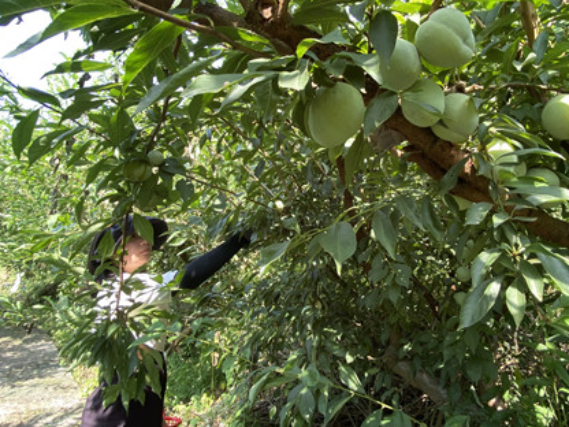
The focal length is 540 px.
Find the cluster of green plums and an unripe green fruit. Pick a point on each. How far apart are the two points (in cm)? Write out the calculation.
Cluster of green plums: pixel (408, 84), depth ≈ 43.8 cm
Unripe green fruit: pixel (335, 114), depth ≈ 42.0 cm
Offset in the image plane ≈ 6.5 cm
Depth offset = 43.8 − 42.0 = 1.8 cm
Straight-line distance = √(offset in the image plane² + depth offset²) = √(6.5² + 1.8²) = 6.7 cm
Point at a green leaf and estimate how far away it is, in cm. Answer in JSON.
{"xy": [23, 2], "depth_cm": 36.1}
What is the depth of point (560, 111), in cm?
52.0
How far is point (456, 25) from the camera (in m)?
0.449
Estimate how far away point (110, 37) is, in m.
0.537
